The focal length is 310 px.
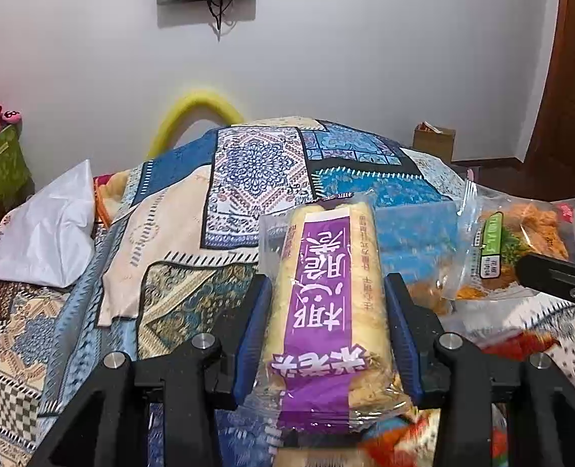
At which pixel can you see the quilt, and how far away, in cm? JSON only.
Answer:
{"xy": [253, 164], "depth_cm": 52.7}

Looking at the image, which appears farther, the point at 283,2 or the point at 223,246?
the point at 283,2

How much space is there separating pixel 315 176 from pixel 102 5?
1.241 meters

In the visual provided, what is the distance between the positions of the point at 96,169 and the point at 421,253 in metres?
1.513

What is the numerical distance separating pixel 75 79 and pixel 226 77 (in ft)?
2.390

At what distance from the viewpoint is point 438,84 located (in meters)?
1.375

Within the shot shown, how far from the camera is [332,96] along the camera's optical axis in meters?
1.344

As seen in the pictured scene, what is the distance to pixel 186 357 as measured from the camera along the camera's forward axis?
7.6 cm

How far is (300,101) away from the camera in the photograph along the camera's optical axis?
1335 mm

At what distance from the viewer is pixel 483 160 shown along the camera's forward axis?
1775mm

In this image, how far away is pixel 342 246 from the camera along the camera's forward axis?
125 millimetres

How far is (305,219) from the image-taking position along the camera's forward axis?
0.493 ft

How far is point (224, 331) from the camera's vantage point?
90mm

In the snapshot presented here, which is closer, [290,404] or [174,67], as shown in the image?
[290,404]

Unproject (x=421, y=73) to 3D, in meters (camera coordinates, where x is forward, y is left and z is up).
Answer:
(1.327, -0.672, 0.815)

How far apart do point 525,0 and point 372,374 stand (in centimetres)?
221.3

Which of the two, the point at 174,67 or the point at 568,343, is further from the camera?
the point at 174,67

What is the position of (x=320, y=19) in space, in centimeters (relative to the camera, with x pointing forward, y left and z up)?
(110.2, -11.5, 91.2)
